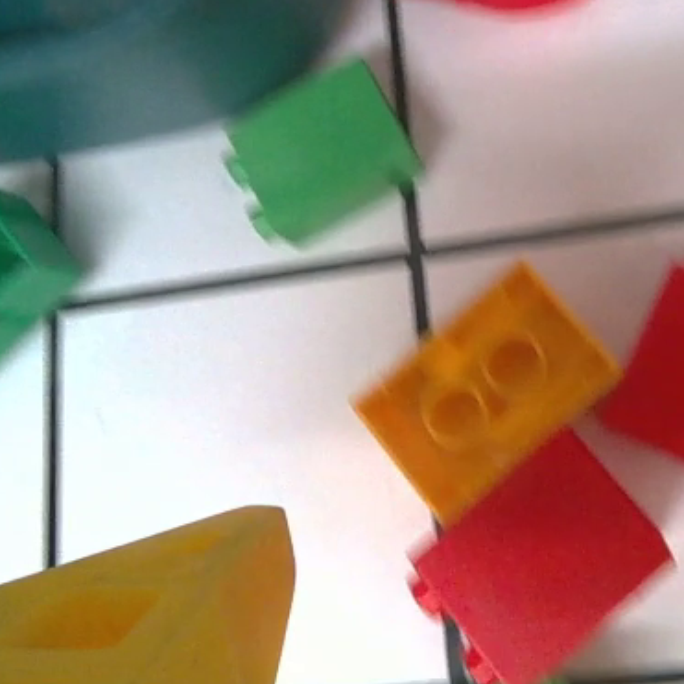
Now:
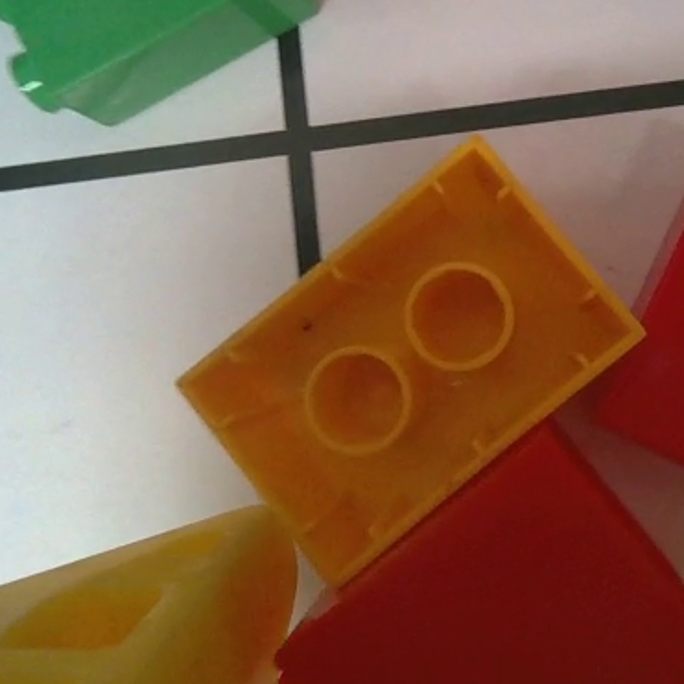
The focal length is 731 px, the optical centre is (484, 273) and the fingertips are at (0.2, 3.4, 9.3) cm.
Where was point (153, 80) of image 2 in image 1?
[331, 221]
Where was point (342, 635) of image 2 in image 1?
[447, 555]
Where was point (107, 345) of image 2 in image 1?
[307, 383]
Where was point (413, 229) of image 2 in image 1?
[487, 315]
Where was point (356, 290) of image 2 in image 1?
[455, 352]
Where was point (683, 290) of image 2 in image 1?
[654, 345]
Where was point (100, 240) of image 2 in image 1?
[299, 317]
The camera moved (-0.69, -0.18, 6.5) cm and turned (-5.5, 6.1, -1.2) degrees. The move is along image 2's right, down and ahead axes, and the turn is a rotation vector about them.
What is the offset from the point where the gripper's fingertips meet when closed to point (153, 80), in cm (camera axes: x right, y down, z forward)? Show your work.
Same point in image 1: (331, 221)
Lens distortion: small
Corrected for the turn = (331, 221) rotated by (5.5, -6.1, 1.2) degrees = (247, 143)
Disparity in x = 247 − 153 = 94 px
Pixels from centre = 247 − 484 = -237 px
Depth = (focal length × move right − pixels from centre × move ahead) ÷ disparity = (731 × (-0.69) − (-237) × 6.5) ÷ 94 = (-504.39 − (-1540.5)) ÷ 94 = 1036.11 ÷ 94 = 11.0 cm
Right of the camera = (x − centre x) × depth ÷ focal length = (153 − 484) × 11.0 ÷ 731 = -5.0 cm
Down from the camera = (y − centre y) × depth ÷ focal length = (80 − 273) × 11.0 ÷ 731 = -2.9 cm
Offset = (right, down, depth) − fingertips = (-5.0, -2.9, 11.0) − (0.2, 3.4, 9.3) = (-5.2, -6.3, 1.7) cm
Between the fingers? no
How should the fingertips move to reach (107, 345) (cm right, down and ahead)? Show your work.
Same point in image 1: (307, 383)
Lens distortion: small
Corrected for the turn = (307, 383) rotated by (5.5, -6.1, 1.2) degrees = (223, 310)
Disparity in x = 223 − 107 = 116 px
Pixels from centre = 223 − 484 = -261 px
Depth = (focal length × move right − pixels from centre × move ahead) ÷ disparity = (731 × (-0.69) − (-261) × 6.5) ÷ 116 = (-504.39 − (-1696.5)) ÷ 116 = 1192.11 ÷ 116 = 10.3 cm
Right of the camera = (x − centre x) × depth ÷ focal length = (107 − 484) × 10.3 ÷ 731 = -5.3 cm
Down from the camera = (y − centre y) × depth ÷ focal length = (345 − 273) × 10.3 ÷ 731 = 1.0 cm
Offset = (right, down, depth) − fingertips = (-5.3, 1.0, 10.3) − (0.2, 3.4, 9.3) = (-5.5, -2.4, 1.0) cm
Between the fingers? no
